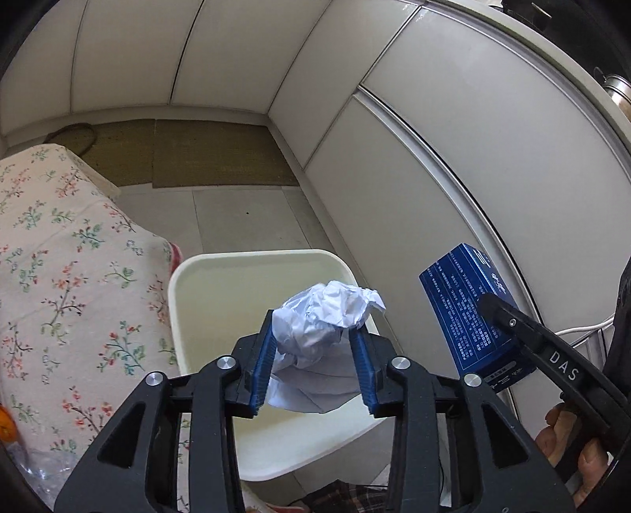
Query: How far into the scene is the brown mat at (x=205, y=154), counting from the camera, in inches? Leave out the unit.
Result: 27.0
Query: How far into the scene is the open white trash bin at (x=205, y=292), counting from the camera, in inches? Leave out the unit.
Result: 9.8
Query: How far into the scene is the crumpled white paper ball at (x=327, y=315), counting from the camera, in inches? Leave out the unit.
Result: 4.2
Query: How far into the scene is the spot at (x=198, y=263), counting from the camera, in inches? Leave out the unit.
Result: 8.8
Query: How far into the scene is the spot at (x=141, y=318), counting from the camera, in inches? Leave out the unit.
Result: 6.6
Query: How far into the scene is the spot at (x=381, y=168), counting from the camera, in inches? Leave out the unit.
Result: 19.7
